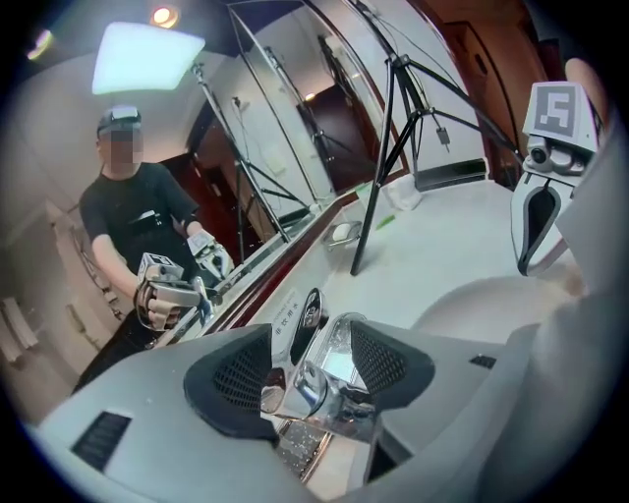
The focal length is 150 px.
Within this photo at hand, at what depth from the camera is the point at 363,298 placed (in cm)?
26.0

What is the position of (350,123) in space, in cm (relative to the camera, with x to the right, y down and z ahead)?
(17.8, -60.5, 57.0)

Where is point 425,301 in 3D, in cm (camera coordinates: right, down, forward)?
(17.6, 8.1, 19.4)

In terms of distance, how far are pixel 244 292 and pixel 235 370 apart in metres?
0.141

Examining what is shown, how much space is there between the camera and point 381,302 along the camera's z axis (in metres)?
0.234

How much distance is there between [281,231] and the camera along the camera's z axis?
1.396ft

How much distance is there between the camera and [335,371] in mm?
162

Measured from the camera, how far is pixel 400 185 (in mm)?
477

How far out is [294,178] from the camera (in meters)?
0.784

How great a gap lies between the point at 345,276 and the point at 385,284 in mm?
97

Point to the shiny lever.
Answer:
(313, 384)

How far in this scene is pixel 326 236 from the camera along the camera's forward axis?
344 millimetres

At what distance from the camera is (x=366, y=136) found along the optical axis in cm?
58.6

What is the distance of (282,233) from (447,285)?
1.323 ft

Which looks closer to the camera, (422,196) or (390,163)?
(390,163)

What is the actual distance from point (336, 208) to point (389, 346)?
415mm

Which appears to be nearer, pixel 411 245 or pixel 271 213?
pixel 411 245
